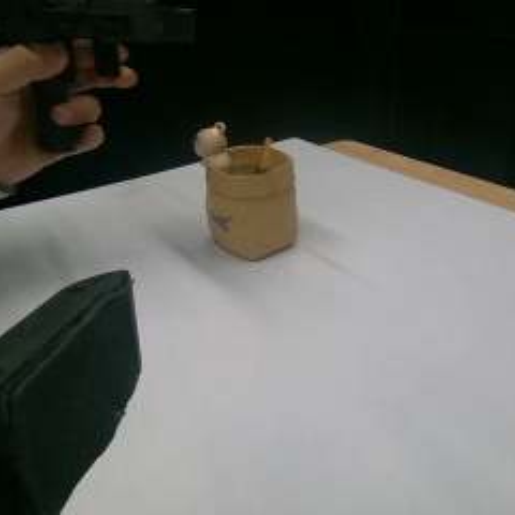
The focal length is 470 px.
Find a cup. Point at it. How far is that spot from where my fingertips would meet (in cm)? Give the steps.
Where the fingertips would meet: pixel (345, 284), depth ≈ 11.2 cm
Cup: pixel (252, 200), depth ≈ 37.1 cm
Forward = object depth - fingertip depth = 37.1 - 11.2 = 25.9 cm
Right of the fingertips ≈ -5.3 cm
Down from the fingertips ≈ -5.1 cm
Total distance = √(forward² + right² + down²) = √(25.9² + (-5.3)² + (-5.1)²) = 26.9 cm
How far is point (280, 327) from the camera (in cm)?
32.0
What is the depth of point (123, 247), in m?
0.424
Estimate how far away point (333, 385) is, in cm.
27.2
